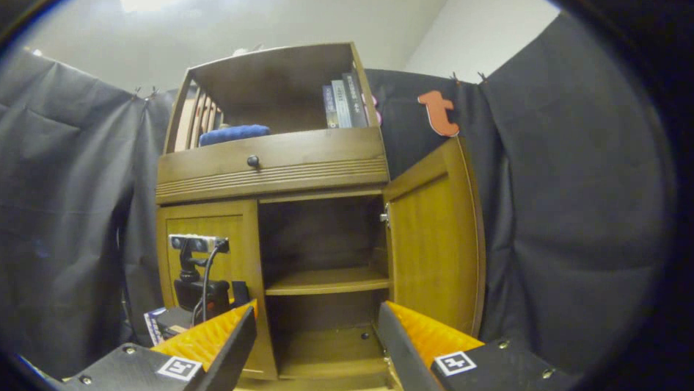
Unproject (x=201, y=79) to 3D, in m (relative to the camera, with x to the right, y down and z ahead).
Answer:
(-0.535, -0.527, 0.676)

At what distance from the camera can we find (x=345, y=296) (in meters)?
0.749

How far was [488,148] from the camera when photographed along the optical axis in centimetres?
97.6

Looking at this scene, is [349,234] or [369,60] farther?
[369,60]

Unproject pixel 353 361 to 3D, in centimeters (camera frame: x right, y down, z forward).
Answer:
(3.6, 48.7, 47.3)

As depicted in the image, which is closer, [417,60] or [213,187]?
[213,187]

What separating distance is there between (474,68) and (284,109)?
1.358m

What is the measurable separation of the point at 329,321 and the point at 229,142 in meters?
0.727

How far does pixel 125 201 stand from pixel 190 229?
527 millimetres

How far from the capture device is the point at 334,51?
26.82 inches

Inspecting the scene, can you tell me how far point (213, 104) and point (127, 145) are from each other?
440 mm

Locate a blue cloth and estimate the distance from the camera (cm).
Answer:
(232, 134), 50.5 cm

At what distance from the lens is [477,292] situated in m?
0.182

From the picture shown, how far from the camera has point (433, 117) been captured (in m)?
1.009

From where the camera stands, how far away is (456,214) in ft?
0.754

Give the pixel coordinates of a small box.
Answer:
[153,324]

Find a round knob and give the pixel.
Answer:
(252, 160)

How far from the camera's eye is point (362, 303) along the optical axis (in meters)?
0.749

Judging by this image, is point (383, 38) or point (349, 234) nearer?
point (349, 234)

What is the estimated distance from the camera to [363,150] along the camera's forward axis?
1.615 ft

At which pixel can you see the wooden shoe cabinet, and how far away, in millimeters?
(276, 183), 458 millimeters
